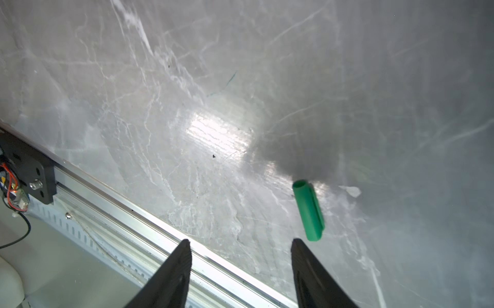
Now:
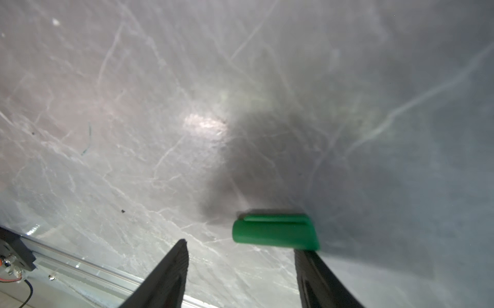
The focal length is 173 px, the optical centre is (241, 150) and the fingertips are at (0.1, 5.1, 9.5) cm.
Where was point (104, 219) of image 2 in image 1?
[185, 161]
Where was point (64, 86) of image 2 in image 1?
[235, 37]
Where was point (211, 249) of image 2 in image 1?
[284, 208]
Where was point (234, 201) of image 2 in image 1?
[334, 166]
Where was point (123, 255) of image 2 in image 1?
[179, 202]
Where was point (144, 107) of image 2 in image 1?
[300, 71]
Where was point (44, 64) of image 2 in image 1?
[229, 16]
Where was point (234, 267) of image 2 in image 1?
[295, 229]
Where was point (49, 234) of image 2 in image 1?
[101, 167]
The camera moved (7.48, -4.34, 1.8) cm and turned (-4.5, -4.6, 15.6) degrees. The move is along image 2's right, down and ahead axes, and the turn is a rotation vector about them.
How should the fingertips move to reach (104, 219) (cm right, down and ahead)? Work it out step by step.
Same point in image 1: (185, 161)
Lens distortion: small
Corrected for the turn = (185, 161) rotated by (4.5, 4.6, -15.6) degrees = (203, 160)
Disparity in x = 203 - 104 = 99 px
Pixels from centre = 203 - 241 = -38 px
Depth = (focal length · move right - pixels from centre · move ahead) / disparity = (173 · 7.48 - (-38) · 1.8) / 99 = (1294.04 - (-68.4)) / 99 = 1362.44 / 99 = 13.8 cm
Right of the camera ≈ -11.0 cm
Down from the camera ≈ 5.1 cm
Offset = (right, down, depth) - fingertips = (-11.0, 5.1, 13.8) - (0.1, 5.1, 9.5) = (-11.1, 0.0, 4.3) cm
Is that point where the fingertips would close? no
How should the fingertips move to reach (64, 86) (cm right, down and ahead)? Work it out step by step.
Same point in image 1: (235, 37)
Lens distortion: small
Corrected for the turn = (235, 37) rotated by (4.5, 4.6, -15.6) degrees = (215, 22)
Disparity in x = 215 - 64 = 151 px
Pixels from centre = 215 - 241 = -26 px
Depth = (focal length · move right - pixels from centre · move ahead) / disparity = (173 · 7.48 - (-26) · 1.8) / 151 = (1294.04 - (-46.8)) / 151 = 1340.84 / 151 = 8.9 cm
Right of the camera ≈ -9.1 cm
Down from the camera ≈ -3.0 cm
Offset = (right, down, depth) - fingertips = (-9.1, -3.0, 8.9) - (0.1, 5.1, 9.5) = (-9.2, -8.1, -0.6) cm
Is that point where the fingertips would close? no
